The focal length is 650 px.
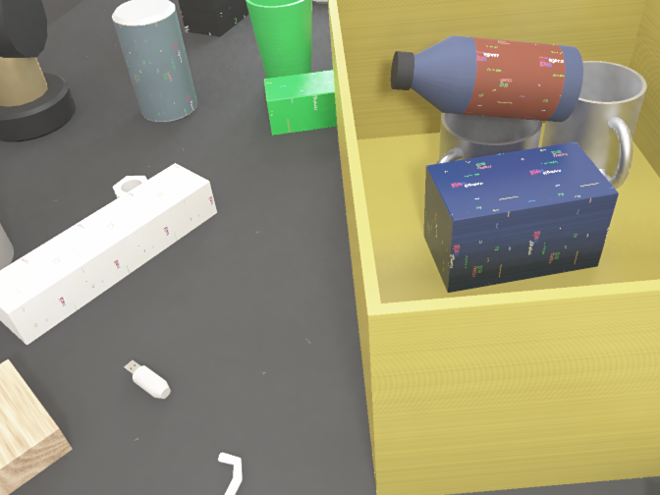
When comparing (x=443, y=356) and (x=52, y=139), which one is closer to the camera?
(x=443, y=356)

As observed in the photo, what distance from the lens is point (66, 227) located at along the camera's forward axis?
61.6 centimetres

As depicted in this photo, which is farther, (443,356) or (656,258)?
(656,258)

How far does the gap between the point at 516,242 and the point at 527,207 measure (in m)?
0.032

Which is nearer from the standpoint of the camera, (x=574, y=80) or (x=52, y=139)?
(x=574, y=80)

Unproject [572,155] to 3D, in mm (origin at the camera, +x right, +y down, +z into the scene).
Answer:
(191, -72, 509)

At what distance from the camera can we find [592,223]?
488mm

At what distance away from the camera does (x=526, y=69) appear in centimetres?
50.2

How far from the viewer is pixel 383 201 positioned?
605 mm

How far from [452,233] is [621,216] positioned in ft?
0.631

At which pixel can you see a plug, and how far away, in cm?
(147, 380), 46.0 cm

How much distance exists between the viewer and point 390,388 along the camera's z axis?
318 millimetres

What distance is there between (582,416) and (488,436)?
5.1 cm

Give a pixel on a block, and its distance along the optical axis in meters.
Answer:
[2,429], 0.422 meters

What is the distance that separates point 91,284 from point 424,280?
27.3cm

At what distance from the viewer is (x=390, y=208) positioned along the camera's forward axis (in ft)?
1.957

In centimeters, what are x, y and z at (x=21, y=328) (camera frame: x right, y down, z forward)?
(-23.7, 6.2, 49.9)

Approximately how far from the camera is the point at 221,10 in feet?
2.925

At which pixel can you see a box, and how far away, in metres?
(97, 252), 0.527 metres

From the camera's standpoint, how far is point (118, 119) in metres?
0.758
